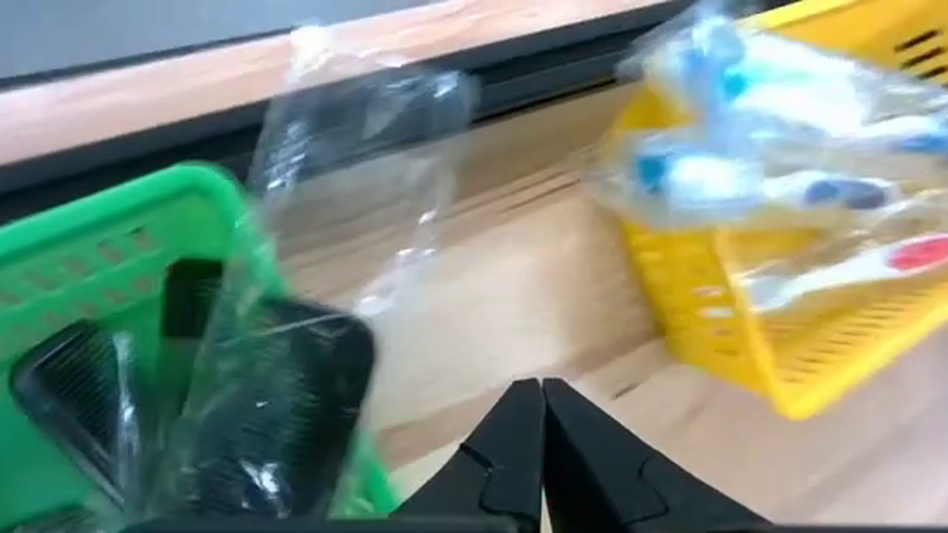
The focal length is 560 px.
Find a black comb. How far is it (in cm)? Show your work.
Location: (274, 435)
Opposite edges: (222, 397), (349, 437)
Apparent size = √((349 − 222)² + (437 − 397)²) = 133 px
Actual size ≈ 2.9 cm
Depth = focal length × actual size / apparent size = 560 × 2.9 / 133 = 12.2 cm
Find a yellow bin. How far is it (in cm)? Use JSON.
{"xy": [798, 362], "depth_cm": 18.2}
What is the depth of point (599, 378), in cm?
20.5
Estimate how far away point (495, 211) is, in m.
0.195
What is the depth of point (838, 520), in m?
0.241
